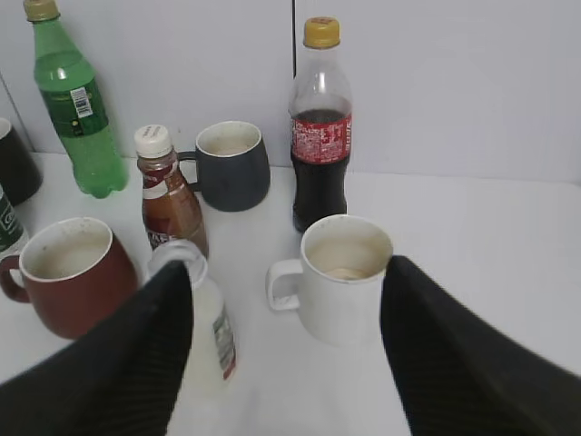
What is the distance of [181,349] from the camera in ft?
0.355

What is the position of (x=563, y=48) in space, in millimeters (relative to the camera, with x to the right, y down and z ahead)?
(273, -154, 453)

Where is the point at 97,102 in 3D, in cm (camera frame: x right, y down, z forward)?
(-21.6, -11.0, 49.7)

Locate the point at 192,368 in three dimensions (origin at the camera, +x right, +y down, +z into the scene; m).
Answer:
(-0.073, 0.122, 0.328)

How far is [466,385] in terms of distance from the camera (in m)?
0.072

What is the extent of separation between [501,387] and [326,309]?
1.007 feet

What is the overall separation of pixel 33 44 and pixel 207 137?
9.47 inches

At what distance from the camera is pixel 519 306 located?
1.370ft

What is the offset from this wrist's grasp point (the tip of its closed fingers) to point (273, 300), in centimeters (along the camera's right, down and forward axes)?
(-1.5, 6.1, 26.9)

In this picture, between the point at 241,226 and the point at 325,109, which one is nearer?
the point at 325,109

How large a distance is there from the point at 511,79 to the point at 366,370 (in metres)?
0.340

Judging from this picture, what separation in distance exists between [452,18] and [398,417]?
37.3 cm

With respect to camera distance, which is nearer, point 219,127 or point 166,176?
point 166,176

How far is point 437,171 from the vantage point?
571 millimetres

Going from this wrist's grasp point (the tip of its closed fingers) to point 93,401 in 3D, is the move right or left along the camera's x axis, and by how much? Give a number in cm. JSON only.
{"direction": "left", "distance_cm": 2.6}

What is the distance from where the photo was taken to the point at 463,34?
0.459 metres

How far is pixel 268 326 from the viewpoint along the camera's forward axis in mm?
411

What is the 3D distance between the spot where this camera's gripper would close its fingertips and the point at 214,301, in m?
0.204

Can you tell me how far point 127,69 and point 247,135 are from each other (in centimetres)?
16.7

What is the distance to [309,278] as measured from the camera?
0.363 meters

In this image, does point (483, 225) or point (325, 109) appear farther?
point (483, 225)

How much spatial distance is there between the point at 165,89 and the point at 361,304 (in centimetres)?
36.8

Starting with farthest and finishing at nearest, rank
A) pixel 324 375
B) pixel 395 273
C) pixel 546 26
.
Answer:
pixel 546 26 > pixel 324 375 > pixel 395 273

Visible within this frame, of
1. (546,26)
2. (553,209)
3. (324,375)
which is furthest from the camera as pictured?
(553,209)

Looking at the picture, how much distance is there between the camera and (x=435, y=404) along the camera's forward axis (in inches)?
3.38

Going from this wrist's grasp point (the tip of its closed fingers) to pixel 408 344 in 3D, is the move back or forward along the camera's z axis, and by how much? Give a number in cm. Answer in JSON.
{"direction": "back", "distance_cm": 2.2}

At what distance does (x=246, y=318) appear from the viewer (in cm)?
41.8
